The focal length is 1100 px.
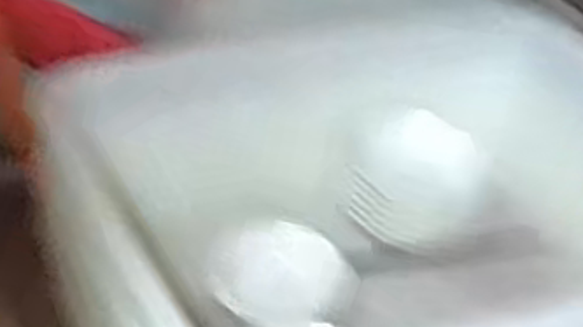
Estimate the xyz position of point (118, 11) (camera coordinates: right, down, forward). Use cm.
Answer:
(-15.8, -13.8, 99.9)

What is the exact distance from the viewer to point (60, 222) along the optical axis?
2.717 feet

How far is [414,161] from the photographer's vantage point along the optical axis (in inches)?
40.07

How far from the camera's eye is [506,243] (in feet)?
3.347

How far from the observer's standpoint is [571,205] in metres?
1.000

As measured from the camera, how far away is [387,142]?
1.043 m

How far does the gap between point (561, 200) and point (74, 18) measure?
18.25 inches

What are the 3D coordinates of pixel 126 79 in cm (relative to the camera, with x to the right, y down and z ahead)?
(-15.0, -7.7, 99.9)

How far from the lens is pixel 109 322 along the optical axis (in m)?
0.799

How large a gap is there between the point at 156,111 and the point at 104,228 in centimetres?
23.4

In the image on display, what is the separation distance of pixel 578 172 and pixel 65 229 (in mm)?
467

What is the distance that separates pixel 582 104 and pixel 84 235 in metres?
0.480

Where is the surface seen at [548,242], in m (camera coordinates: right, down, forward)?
(0.228, 0.071, 1.001)

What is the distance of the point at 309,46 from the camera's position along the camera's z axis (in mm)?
1073

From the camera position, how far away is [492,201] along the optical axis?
3.438 feet

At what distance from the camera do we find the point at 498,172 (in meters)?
1.048
